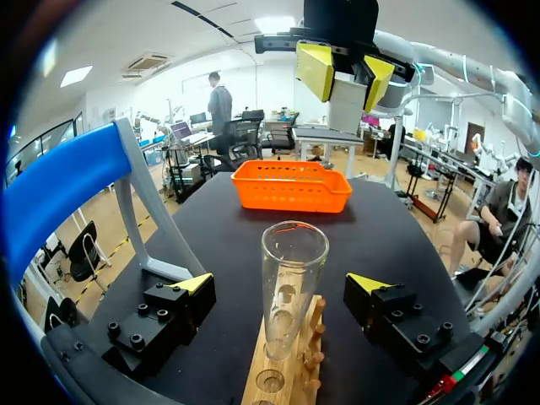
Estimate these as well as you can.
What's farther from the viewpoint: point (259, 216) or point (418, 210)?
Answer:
point (418, 210)
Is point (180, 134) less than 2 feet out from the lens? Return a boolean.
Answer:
false
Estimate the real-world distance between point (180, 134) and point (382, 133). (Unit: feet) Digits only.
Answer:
14.5
